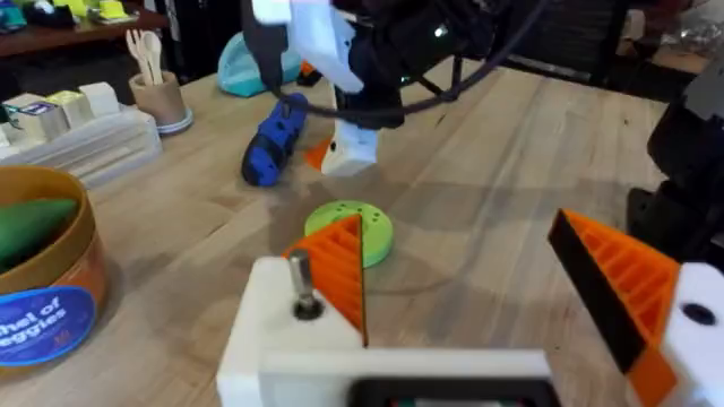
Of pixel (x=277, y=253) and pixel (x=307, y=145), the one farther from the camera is pixel (x=307, y=145).
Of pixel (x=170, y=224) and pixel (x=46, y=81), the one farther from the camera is pixel (x=46, y=81).
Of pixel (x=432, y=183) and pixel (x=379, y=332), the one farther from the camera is pixel (x=432, y=183).
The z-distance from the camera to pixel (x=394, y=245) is 17 inches.
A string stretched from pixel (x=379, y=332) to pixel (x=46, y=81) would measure 126 inches.
